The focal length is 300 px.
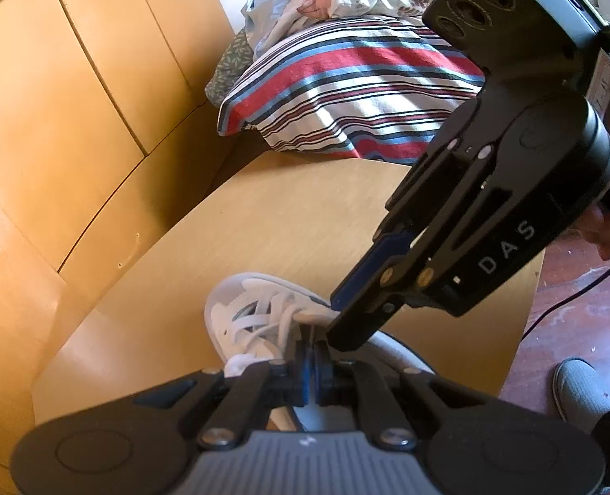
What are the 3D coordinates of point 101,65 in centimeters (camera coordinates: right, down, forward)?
(-53.7, -50.2, 56.9)

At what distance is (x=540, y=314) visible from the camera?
0.507m

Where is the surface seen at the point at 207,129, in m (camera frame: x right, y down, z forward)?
(-0.373, -0.459, 1.072)

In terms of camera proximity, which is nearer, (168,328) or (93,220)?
(168,328)

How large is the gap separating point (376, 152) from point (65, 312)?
25.63 inches

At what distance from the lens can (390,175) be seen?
418 mm

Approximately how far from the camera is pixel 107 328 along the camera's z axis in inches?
14.80

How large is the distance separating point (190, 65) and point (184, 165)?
466 mm

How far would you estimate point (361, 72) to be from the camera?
0.401 metres

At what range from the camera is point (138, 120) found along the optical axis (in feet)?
2.366

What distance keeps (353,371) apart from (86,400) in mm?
391

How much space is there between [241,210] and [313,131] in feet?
0.560

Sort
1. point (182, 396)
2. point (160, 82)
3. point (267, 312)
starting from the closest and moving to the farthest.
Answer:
point (182, 396), point (267, 312), point (160, 82)

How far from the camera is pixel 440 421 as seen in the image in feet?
0.198

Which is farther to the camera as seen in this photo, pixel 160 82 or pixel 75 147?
pixel 160 82

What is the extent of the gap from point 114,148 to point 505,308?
2.734 feet

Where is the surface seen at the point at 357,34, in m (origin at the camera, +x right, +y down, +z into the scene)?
(0.076, -0.320, 0.369)

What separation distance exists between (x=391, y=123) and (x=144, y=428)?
488 millimetres

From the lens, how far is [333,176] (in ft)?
1.517

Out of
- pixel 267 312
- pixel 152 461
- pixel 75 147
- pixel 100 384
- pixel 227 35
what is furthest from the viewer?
pixel 227 35

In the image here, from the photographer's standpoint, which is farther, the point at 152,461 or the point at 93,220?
the point at 93,220

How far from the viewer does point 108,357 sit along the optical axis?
333mm

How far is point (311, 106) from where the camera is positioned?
430 millimetres
